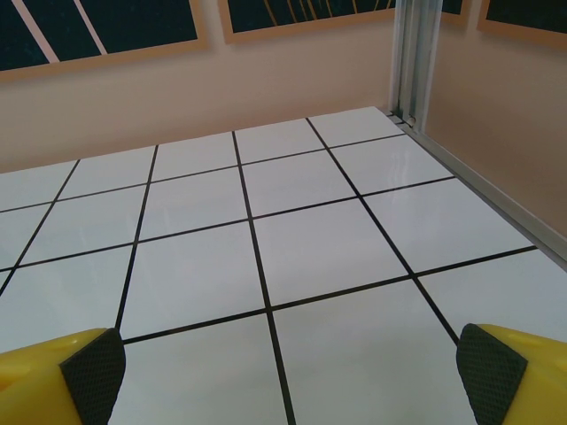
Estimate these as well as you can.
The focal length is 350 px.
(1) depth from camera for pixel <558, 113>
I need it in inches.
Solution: 11.5 in
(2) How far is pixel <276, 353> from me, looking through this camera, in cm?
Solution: 20.3 cm
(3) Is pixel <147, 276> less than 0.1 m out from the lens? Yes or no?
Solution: no
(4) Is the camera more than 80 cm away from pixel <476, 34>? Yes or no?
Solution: no
